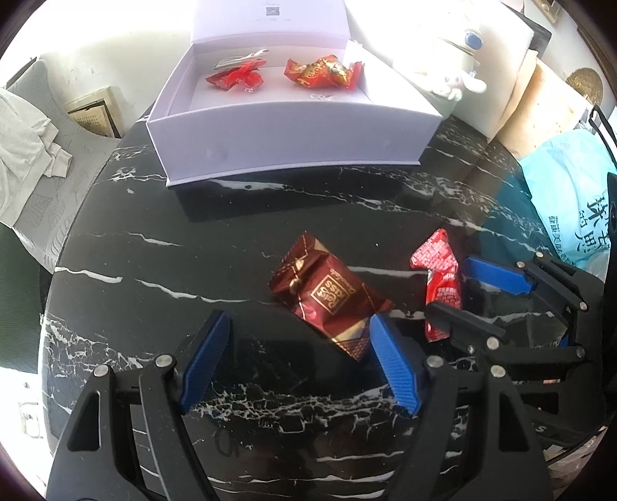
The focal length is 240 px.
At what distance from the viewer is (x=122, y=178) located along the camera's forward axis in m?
0.160

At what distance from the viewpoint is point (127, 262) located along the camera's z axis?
12.9cm

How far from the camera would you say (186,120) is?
4.58 inches

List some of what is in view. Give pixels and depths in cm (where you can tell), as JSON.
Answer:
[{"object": "dark red candy packet", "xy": [328, 297], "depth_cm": 12.2}, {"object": "blue plastic bag", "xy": [575, 200]}, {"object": "open lavender box", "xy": [289, 143], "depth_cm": 15.6}, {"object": "bright red packet", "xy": [442, 281], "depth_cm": 13.1}, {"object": "black marble table", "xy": [154, 270], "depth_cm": 13.0}]

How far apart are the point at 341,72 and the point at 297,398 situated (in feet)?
1.050

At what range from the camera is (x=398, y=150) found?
181mm

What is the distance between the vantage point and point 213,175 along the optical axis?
164mm

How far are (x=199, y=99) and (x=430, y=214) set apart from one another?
26.9 cm

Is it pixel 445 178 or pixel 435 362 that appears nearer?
pixel 435 362

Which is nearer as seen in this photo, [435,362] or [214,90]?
[435,362]

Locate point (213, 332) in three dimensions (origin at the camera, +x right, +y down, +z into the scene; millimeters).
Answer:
(-39, 38, 96)

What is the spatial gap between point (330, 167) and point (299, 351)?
0.455 ft

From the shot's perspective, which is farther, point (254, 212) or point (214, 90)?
point (214, 90)

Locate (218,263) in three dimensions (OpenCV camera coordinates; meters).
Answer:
(-0.049, 0.010, 0.137)

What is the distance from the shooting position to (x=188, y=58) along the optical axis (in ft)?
0.612

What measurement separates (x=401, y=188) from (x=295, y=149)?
0.093 m

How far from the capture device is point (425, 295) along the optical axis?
0.463 feet

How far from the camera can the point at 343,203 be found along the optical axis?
0.167 metres
